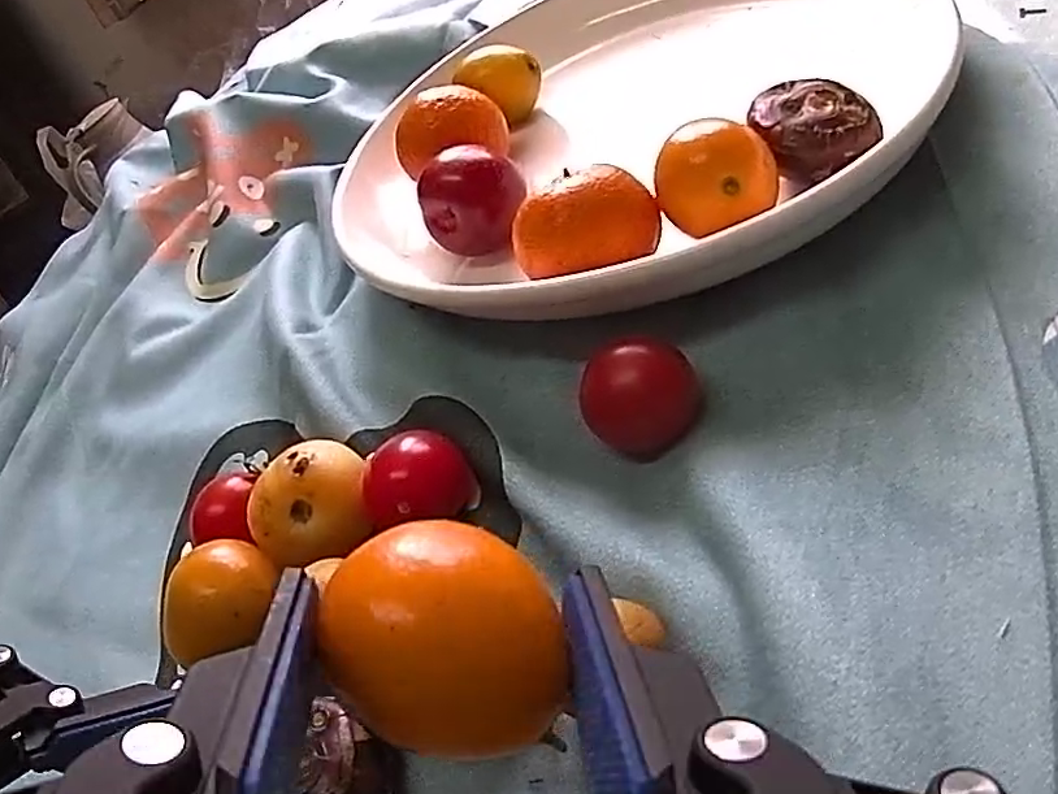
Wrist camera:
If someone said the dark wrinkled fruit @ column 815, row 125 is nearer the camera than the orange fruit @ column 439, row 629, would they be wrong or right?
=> Wrong.
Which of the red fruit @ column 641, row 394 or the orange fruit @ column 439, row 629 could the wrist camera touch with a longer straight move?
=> The red fruit.
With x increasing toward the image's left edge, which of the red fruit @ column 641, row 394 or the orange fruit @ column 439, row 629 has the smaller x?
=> The red fruit.
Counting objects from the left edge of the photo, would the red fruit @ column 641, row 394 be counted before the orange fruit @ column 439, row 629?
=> No.
